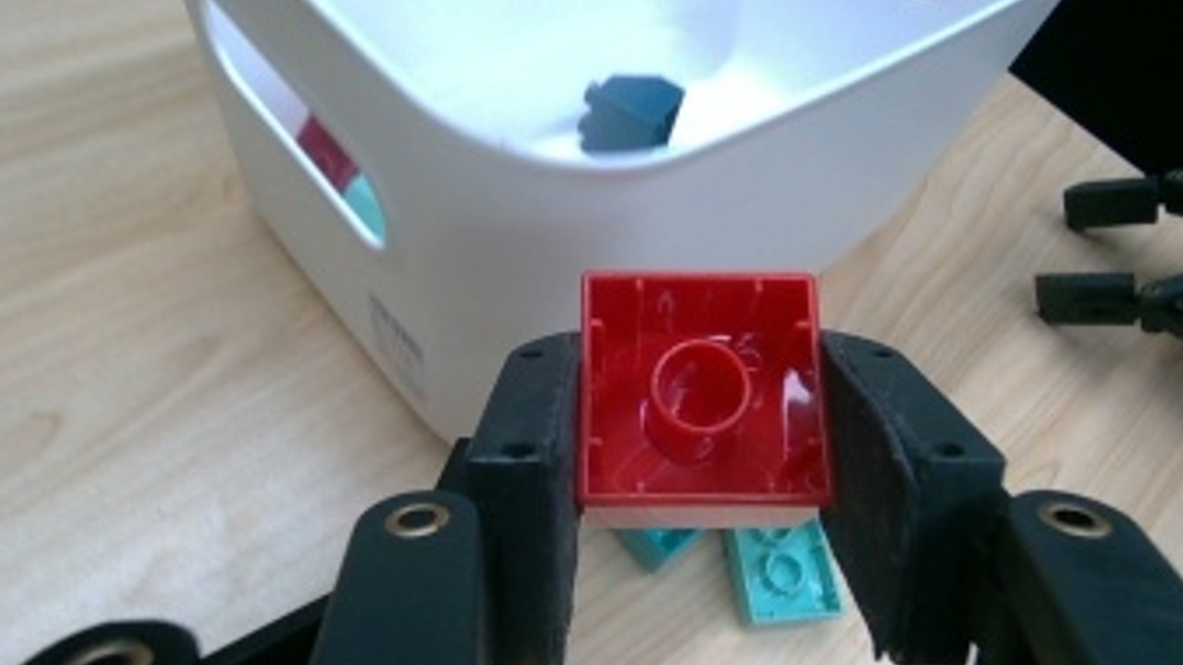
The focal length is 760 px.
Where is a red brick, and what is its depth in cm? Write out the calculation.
Pixel: (701, 393)
Endpoints: (705, 274), (705, 526)
Size in the image = 526 - 274 = 252 px
True size: about 3.4 cm
Distance = focal length * true size / size in the image = 760 * 3.4 / 252 = 10.3 cm
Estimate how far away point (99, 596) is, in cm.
20.9
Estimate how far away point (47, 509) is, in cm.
21.7
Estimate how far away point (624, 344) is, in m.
0.110
